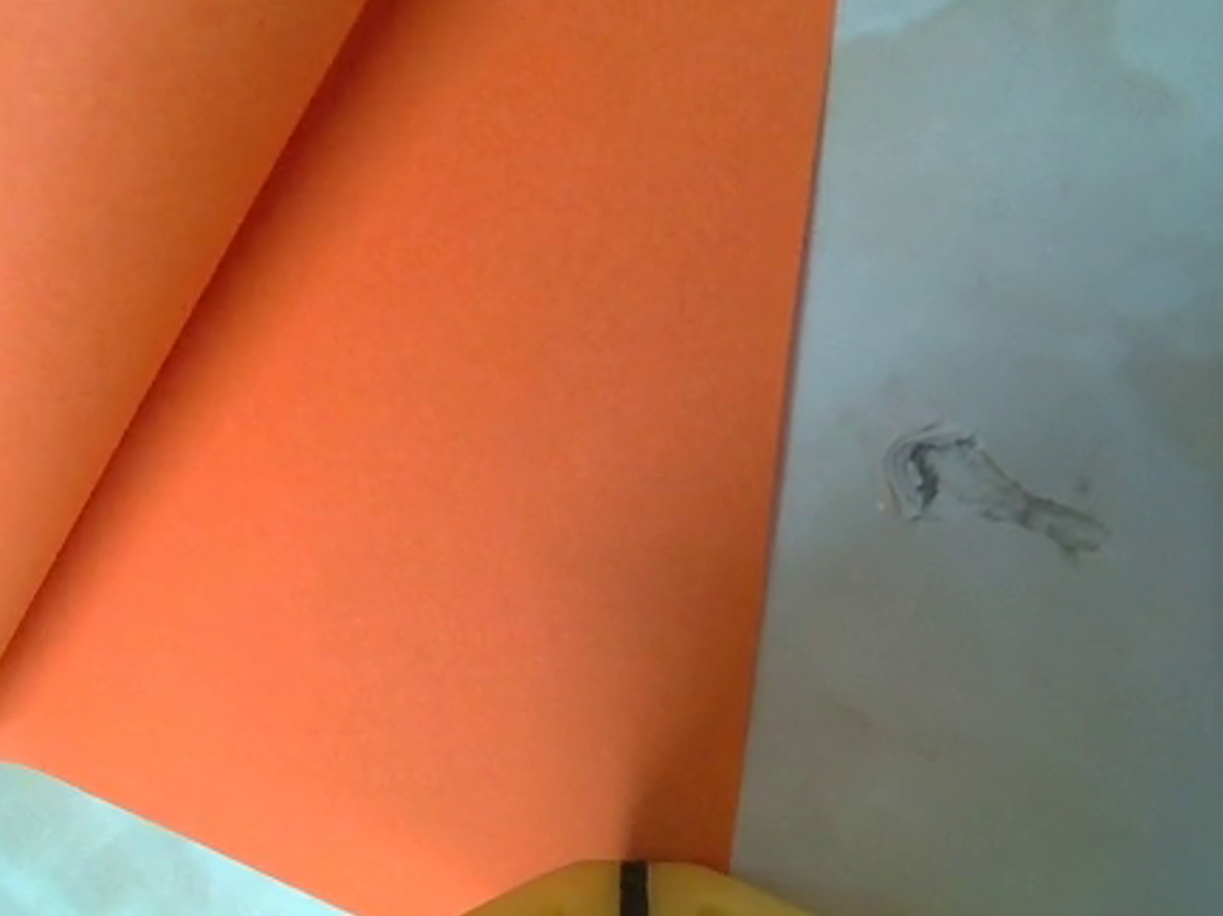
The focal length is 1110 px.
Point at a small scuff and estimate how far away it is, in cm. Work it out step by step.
Pixel: (982, 489)
Edge pixels: (883, 463), (1086, 511)
Size in pixels = √((1086 − 883)² + (511 − 463)²) = 209 px
Actual size ≈ 1.3 cm
Depth = focal length × actual size / size in pixels = 1110 × 1.3 / 209 = 6.9 cm
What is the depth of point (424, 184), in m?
0.081
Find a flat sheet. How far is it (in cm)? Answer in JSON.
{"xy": [407, 438], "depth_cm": 8.9}
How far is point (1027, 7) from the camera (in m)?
0.062
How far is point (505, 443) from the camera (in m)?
0.086
